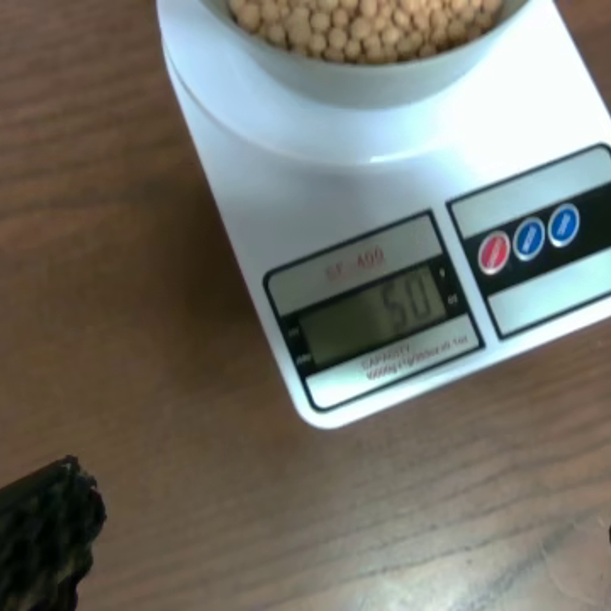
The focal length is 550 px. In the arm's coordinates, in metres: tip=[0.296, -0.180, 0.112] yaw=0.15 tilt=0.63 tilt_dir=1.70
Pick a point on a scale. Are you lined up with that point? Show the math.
Scale: pixel (442, 228)
Where the gripper would land, going straight down: (354, 449)
Offset right in the picture ~ 0.032 m
Offset up in the picture ~ 0.082 m
Picture right, in the arm's axes = (cos(yaw), sin(yaw)) = (cos(0.15), sin(0.15)) = (0.989, 0.149)
Picture up, in the arm's axes = (-sin(yaw), cos(yaw)) = (-0.149, 0.989)
Move = offset right * picture right + offset up * picture up = 0.032 * (0.989, 0.149) + 0.082 * (-0.149, 0.989) = (0.019, 0.086) m
Target = tip + move = (0.296, -0.180) + (0.019, 0.086) = (0.315, -0.094) m
Distance to move = sqrt(0.019**2 + 0.086**2) = 0.088 m
Lined up (within 0.02 m)? 0.088 >= 0.02, so no
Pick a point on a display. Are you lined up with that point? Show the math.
Display: pixel (396, 306)
Where the gripper would land, going straight down: (354, 449)
Offset right in the picture ~ 0.014 m
Offset up in the picture ~ 0.053 m
Picture right, in the arm's axes = (cos(yaw), sin(yaw)) = (cos(0.15), sin(0.15)) = (0.989, 0.149)
Picture up, in the arm's axes = (-sin(yaw), cos(yaw)) = (-0.149, 0.989)
Move = offset right * picture right + offset up * picture up = 0.014 * (0.989, 0.149) + 0.053 * (-0.149, 0.989) = (0.006, 0.055) m
Target = tip + move = (0.296, -0.180) + (0.006, 0.055) = (0.302, -0.125) m
Distance to move = sqrt(0.006**2 + 0.055**2) = 0.055 m
Lined up (within 0.02 m)? 0.055 >= 0.02, so no
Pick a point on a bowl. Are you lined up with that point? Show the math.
Bowl: pixel (350, 85)
Where the gripper would land, going straight down: (354, 449)
Offset right in the picture ~ -0.003 m
Offset up in the picture ~ 0.113 m
Picture right, in the arm's axes = (cos(yaw), sin(yaw)) = (cos(0.15), sin(0.15)) = (0.989, 0.149)
Picture up, in the arm's axes = (-sin(yaw), cos(yaw)) = (-0.149, 0.989)
Move = offset right * picture right + offset up * picture up = -0.003 * (0.989, 0.149) + 0.113 * (-0.149, 0.989) = (-0.020, 0.111) m
Target = tip + move = (0.296, -0.180) + (-0.020, 0.111) = (0.276, -0.069) m
Distance to move = sqrt((-0.020)**2 + 0.111**2) = 0.113 m
Lined up (within 0.02 m)? 0.113 >= 0.02, so no
